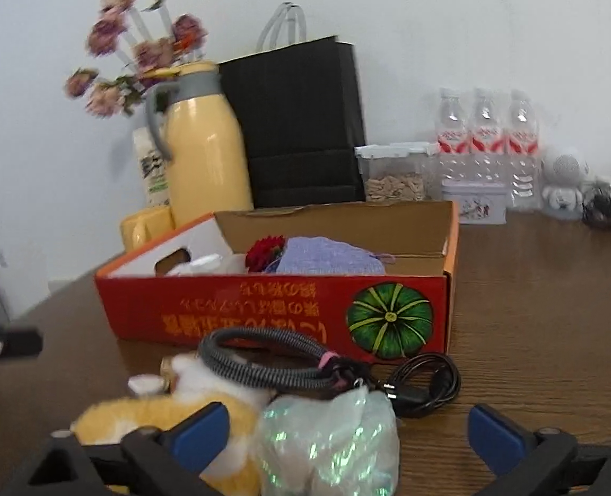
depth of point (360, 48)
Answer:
68.9 centimetres, roughly.
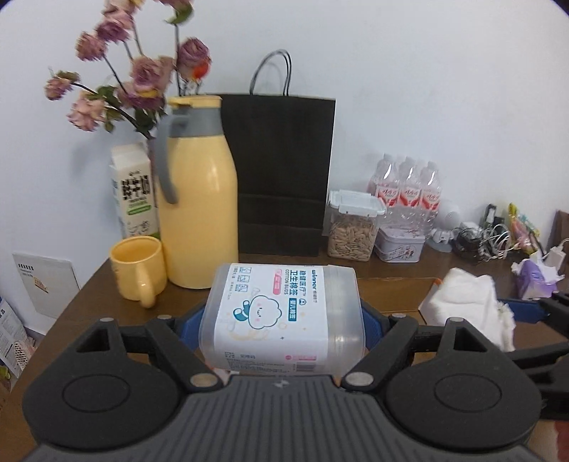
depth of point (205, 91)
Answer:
52.5 centimetres, roughly.
